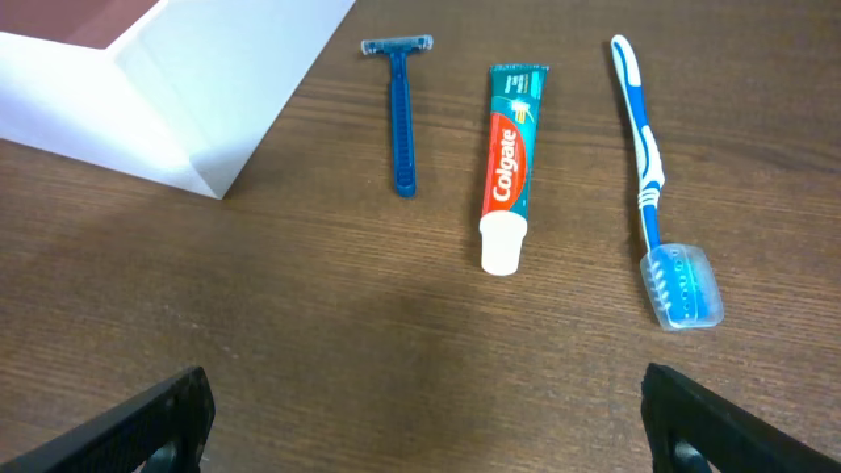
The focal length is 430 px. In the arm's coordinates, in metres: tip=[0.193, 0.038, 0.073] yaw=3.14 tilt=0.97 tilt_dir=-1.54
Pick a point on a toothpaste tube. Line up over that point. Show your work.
Toothpaste tube: at (518, 79)
Spot straight below the gripper: (428, 433)
Error right in the picture ≈ 0.056 m
Error up in the picture ≈ 0.188 m
Picture right, in the arm's axes = (cos(yaw), sin(yaw)) = (cos(3.14), sin(3.14)) = (-1.000, 0.002)
Picture up, in the arm's axes = (-sin(yaw), cos(yaw)) = (-0.002, -1.000)
Move = error right × picture right + error up × picture up = 0.056 × (-1.000, 0.002) + 0.188 × (-0.002, -1.000) = (-0.056, -0.188) m
New position = tip + move = (0.193, 0.038) + (-0.056, -0.188) = (0.137, -0.150) m
Distance to move = √((-0.056)² + (-0.188)²) = 0.196 m
Already lined up (within 0.02 m)? 0.196 ≥ 0.02, so no
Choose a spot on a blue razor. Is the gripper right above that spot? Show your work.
Blue razor: at (396, 46)
Spot straight below the gripper: (428, 433)
Error right in the picture ≈ -0.018 m
Error up in the picture ≈ 0.231 m
Picture right, in the arm's axes = (cos(yaw), sin(yaw)) = (cos(3.14), sin(3.14)) = (-1.000, 0.002)
Picture up, in the arm's axes = (-sin(yaw), cos(yaw)) = (-0.002, -1.000)
Move = error right × picture right + error up × picture up = -0.018 × (-1.000, 0.002) + 0.231 × (-0.002, -1.000) = (0.018, -0.231) m
New position = tip + move = (0.193, 0.038) + (0.018, -0.231) = (0.211, -0.193) m
Distance to move = √(0.018² + (-0.231)²) = 0.232 m
Lined up (within 0.02 m)? 0.232 ≥ 0.02, so no
